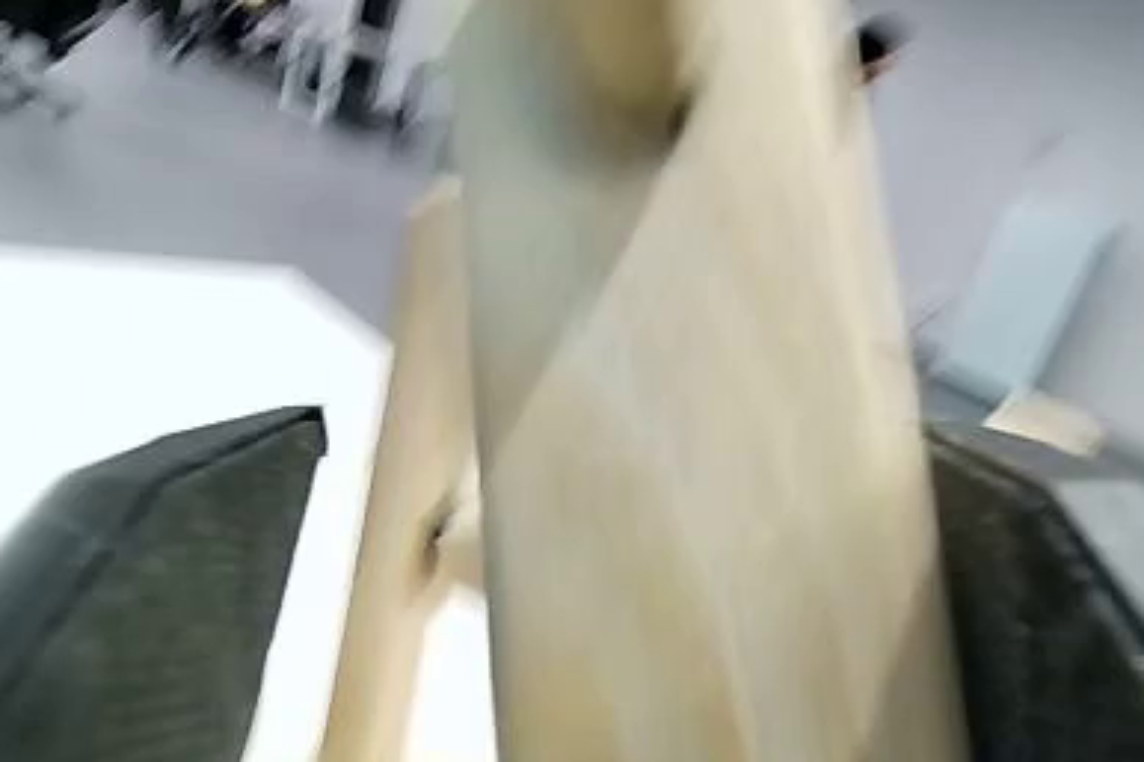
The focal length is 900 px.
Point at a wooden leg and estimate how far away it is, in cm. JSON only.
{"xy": [727, 721], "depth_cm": 7.6}
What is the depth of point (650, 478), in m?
0.081
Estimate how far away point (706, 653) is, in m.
0.078
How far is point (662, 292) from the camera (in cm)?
8.4
